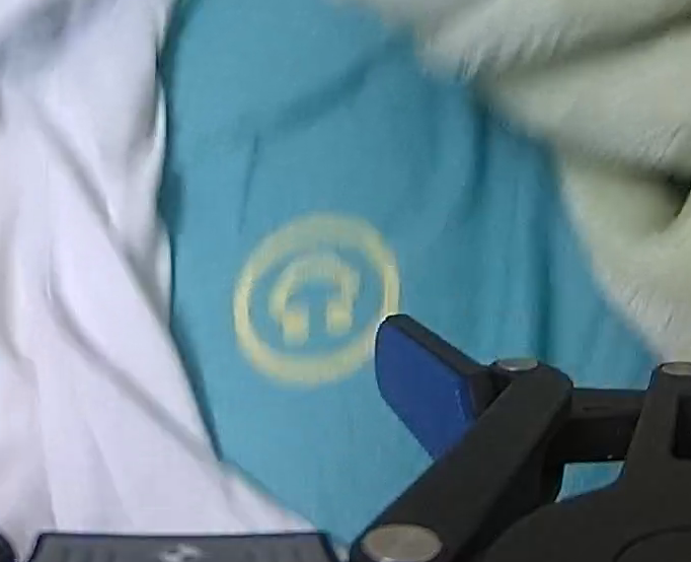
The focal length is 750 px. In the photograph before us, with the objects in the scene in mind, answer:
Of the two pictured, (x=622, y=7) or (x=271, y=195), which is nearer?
(x=622, y=7)

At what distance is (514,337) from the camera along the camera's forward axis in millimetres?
310

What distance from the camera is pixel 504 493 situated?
0.074 m

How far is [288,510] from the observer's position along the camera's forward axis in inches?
11.43

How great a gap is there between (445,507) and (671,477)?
0.024m

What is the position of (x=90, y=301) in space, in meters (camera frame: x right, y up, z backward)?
(-0.116, -0.011, -0.334)

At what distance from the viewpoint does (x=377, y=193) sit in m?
0.363

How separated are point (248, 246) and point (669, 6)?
0.226 metres

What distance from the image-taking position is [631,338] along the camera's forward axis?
0.292 metres

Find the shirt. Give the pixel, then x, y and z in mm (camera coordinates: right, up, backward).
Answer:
(20,181), at (-181, 54, -391)

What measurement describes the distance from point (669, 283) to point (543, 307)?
87mm

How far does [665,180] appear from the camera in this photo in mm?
245

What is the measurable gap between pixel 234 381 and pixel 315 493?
0.209 feet

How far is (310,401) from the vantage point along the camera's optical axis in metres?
0.313

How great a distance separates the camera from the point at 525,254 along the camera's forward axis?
1.082ft

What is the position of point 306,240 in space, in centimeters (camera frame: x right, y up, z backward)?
(-1.8, 1.9, -35.4)

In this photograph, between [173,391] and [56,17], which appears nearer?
[173,391]

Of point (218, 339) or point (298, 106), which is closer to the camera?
point (218, 339)
